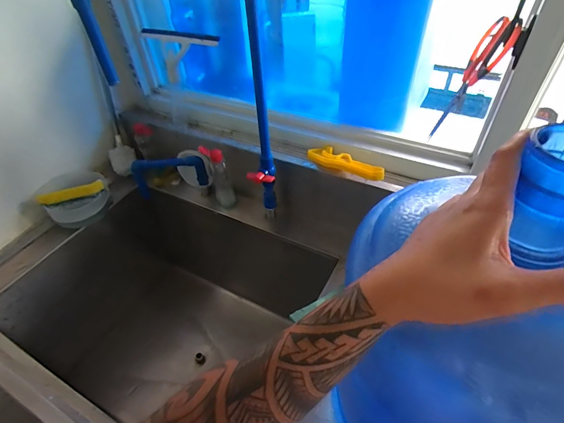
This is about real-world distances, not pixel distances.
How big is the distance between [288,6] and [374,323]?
182.7 centimetres

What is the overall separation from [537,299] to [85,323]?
3.385ft

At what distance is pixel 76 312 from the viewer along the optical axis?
880 mm

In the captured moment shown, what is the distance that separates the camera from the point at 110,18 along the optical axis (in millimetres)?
786

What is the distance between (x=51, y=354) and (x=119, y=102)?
67.3 cm

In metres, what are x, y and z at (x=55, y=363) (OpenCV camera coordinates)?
(-0.604, 0.405, 0.922)

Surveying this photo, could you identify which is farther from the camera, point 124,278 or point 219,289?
point 219,289

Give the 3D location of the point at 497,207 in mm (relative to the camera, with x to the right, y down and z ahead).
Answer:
(135, -3, 219)

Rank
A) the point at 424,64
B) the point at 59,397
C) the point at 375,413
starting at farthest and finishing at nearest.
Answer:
the point at 424,64
the point at 59,397
the point at 375,413

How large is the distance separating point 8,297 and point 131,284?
32.3cm

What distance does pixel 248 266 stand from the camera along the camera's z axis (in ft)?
4.44

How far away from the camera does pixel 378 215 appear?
1.131 ft

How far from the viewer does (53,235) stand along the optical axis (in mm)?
823

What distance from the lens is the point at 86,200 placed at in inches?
32.47

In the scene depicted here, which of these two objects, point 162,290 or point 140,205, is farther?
point 162,290

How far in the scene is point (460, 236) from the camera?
219 mm

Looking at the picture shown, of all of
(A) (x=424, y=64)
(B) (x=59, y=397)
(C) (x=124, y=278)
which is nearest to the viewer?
(B) (x=59, y=397)

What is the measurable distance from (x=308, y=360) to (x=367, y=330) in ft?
0.16

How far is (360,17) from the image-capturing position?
66.3 cm

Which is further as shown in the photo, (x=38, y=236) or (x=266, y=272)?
(x=266, y=272)

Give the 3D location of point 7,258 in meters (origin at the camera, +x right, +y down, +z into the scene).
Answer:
(-0.612, 0.105, 0.769)

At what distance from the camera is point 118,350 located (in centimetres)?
109.8

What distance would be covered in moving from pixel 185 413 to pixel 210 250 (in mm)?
960
